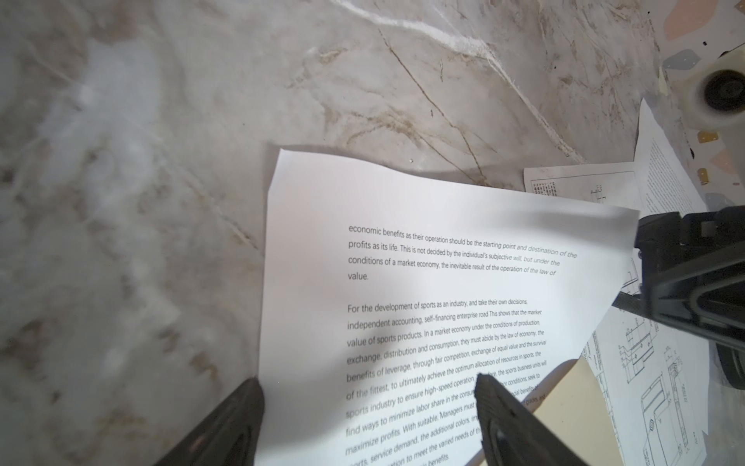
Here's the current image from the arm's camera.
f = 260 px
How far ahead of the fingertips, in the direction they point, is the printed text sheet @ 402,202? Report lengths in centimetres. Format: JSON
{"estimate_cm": 7}
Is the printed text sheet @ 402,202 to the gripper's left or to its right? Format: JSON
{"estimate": "right"}
